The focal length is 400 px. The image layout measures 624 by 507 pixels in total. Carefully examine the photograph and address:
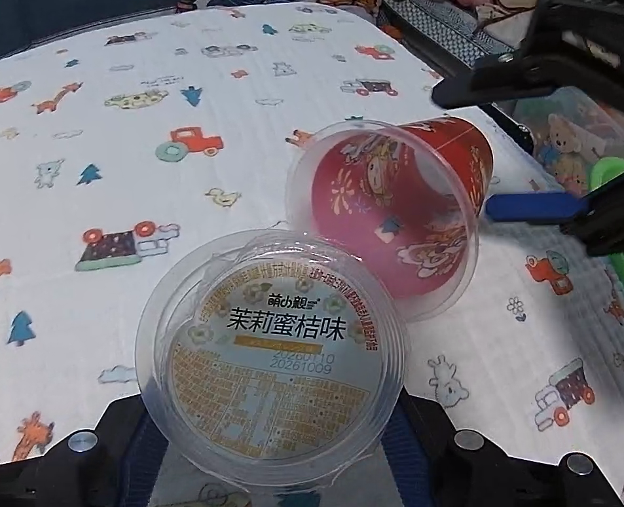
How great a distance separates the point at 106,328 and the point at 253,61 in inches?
10.83

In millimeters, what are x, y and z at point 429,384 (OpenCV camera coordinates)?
(56, 61, 177)

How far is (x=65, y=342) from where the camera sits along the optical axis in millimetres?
158

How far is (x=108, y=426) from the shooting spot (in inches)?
3.06

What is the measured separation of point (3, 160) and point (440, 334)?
0.307 m

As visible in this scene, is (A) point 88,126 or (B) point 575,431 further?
(A) point 88,126

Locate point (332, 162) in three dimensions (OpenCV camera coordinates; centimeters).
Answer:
(1.0, -4.2, 18.5)

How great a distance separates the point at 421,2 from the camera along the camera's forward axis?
104.0 centimetres

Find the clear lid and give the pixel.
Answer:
[270,361]

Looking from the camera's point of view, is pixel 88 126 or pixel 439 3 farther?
pixel 439 3

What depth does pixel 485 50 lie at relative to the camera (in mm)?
896

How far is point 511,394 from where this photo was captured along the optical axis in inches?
7.07

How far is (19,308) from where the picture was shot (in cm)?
16.3

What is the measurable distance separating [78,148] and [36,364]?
15.7 centimetres

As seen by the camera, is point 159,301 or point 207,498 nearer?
point 159,301

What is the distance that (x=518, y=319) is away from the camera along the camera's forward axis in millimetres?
208

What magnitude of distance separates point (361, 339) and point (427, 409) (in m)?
0.026

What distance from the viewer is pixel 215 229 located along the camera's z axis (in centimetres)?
21.2
